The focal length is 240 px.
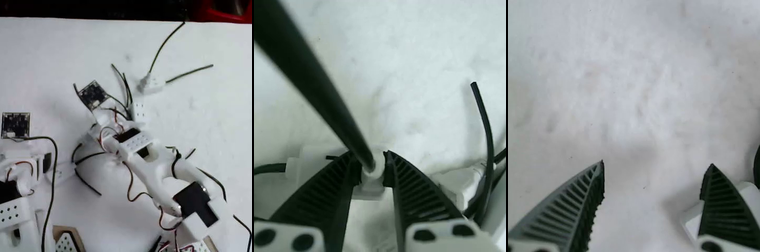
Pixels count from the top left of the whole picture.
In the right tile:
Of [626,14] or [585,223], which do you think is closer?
[585,223]

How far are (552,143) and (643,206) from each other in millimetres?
72

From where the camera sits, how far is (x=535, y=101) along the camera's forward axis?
0.163m

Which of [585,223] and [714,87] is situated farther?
[714,87]

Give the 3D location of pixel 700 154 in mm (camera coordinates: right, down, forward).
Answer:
(41, 18, 153)

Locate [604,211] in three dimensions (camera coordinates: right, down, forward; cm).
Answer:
(-1.9, 5.4, 15.1)

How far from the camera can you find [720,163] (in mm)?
151

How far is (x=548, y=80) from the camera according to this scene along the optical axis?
164 mm

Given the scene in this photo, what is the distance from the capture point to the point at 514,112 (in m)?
0.163

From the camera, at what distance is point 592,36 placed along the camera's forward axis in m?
0.166

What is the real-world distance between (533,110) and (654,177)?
9.4 cm

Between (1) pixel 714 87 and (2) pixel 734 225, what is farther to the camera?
(1) pixel 714 87

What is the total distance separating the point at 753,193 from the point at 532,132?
0.139 meters

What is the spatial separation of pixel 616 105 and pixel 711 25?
0.264 feet

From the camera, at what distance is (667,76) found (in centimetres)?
15.9

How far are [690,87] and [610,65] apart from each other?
5.5cm

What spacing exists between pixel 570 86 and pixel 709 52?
95mm

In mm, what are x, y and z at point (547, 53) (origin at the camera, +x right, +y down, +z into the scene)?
(-62, -52, 167)

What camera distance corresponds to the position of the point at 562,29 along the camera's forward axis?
16.8 cm

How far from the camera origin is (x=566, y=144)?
0.158 metres

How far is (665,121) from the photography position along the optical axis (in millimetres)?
156
